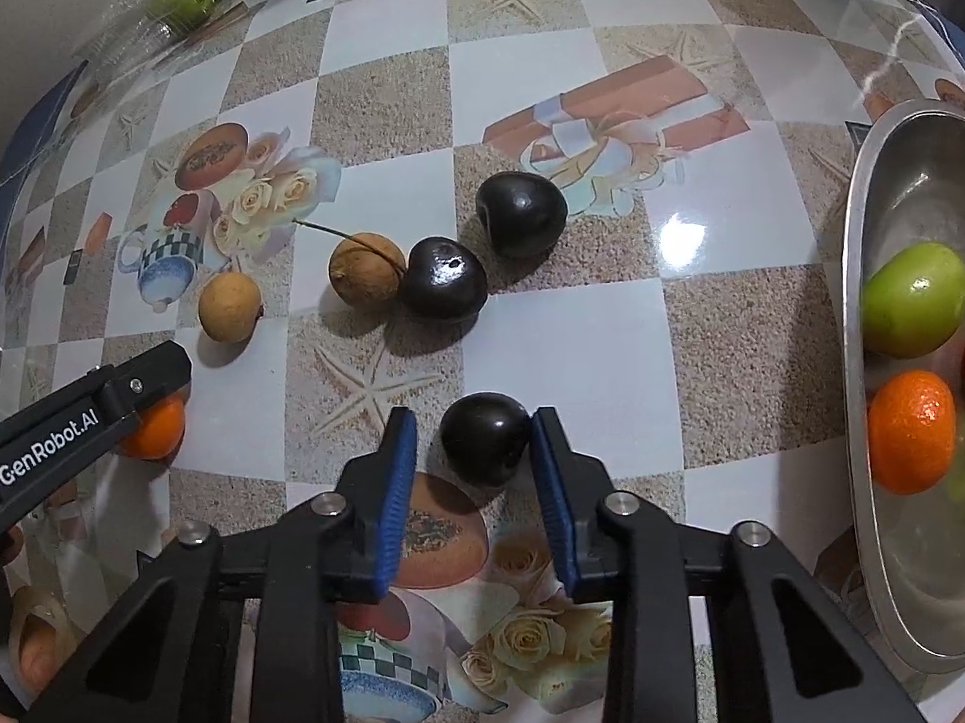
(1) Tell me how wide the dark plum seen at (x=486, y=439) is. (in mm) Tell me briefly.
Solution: About 24 millimetres.
